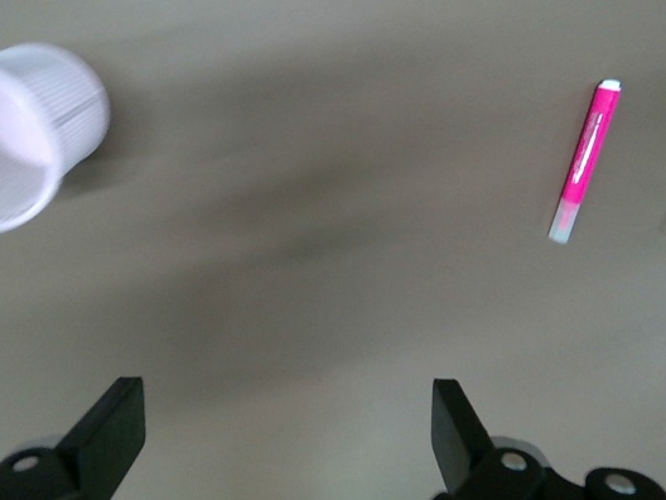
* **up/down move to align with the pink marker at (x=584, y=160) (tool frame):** 77 mm up
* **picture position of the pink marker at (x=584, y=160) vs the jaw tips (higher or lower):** higher
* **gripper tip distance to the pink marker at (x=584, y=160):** 316 mm
